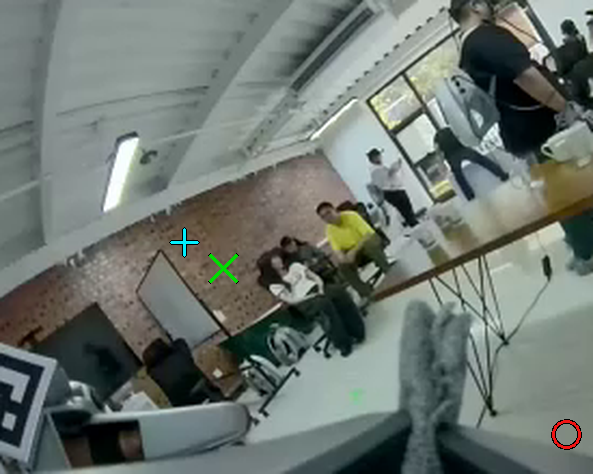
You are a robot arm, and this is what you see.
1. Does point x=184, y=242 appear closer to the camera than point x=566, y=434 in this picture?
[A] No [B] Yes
[A]
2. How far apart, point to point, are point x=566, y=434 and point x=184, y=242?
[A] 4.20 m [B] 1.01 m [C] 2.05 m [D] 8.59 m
[A]
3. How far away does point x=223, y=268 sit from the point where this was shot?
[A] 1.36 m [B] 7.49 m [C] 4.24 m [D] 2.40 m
[C]
